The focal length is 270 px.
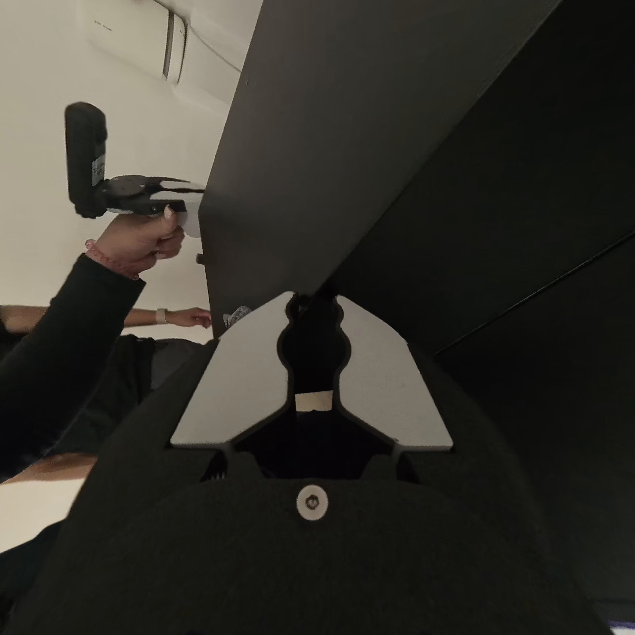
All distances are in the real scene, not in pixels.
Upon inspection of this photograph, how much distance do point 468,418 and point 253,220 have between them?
7.16 inches

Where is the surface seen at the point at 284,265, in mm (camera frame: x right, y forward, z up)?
(-19, 157, 31)

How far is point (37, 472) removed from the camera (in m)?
0.696

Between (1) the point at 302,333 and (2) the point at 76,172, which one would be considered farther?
(2) the point at 76,172

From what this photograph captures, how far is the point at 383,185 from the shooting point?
10.2cm

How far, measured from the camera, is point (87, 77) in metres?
1.025

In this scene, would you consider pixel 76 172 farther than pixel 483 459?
Yes

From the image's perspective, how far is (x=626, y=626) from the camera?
0.586 ft

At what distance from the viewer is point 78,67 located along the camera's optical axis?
100.3cm

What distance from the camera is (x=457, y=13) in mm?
84

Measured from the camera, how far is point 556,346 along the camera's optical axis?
0.723 ft

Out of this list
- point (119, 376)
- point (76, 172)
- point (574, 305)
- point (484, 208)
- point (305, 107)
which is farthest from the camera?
point (119, 376)

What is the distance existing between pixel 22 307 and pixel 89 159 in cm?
75.6

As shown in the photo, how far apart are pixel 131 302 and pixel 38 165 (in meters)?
1.189

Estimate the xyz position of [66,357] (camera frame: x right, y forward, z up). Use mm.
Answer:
(-346, 368, -55)

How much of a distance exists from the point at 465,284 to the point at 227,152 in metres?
0.248

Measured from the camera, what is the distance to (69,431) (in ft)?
2.239
